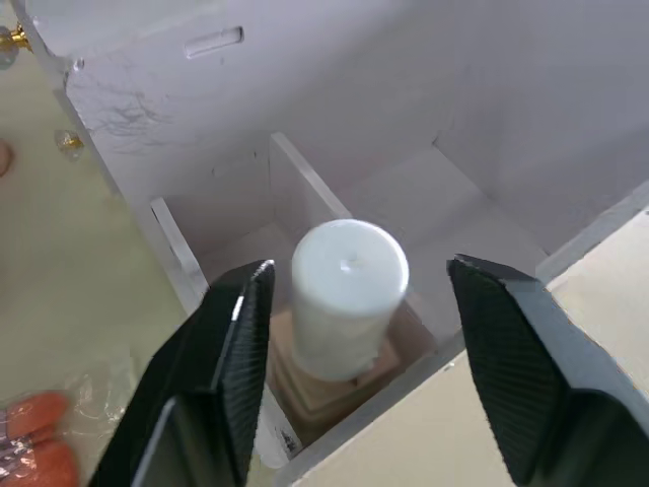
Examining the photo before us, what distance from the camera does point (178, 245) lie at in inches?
5.72

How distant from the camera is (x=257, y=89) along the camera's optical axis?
0.146 metres

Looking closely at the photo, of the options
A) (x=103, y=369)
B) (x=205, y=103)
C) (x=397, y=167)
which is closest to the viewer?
(x=205, y=103)

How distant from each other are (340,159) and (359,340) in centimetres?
13.2

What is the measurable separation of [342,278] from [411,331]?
0.040 meters

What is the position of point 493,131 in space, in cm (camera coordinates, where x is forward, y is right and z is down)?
(20.9, 8.9, -5.7)

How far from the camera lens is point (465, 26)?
18.6 cm

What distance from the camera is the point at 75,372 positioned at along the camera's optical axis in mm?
187

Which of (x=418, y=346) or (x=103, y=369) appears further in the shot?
(x=103, y=369)

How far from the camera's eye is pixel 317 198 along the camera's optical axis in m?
0.154

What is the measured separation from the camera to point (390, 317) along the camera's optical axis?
83mm

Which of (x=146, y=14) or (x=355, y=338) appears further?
(x=146, y=14)

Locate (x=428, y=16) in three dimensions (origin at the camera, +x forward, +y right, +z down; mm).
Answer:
(167, 44, -94)

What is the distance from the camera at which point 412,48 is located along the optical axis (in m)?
0.175

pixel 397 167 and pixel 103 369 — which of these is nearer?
pixel 103 369

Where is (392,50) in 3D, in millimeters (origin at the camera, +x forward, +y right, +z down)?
(170, 29, -81)

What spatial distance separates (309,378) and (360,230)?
0.152 ft

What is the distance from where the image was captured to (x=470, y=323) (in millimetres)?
93

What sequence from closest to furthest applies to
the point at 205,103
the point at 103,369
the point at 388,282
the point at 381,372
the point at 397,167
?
the point at 388,282 → the point at 381,372 → the point at 205,103 → the point at 103,369 → the point at 397,167

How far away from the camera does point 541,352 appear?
0.200ft

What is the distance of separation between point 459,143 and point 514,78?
50 millimetres

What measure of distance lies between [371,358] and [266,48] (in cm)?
10.7

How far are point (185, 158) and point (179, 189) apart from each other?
1.5cm
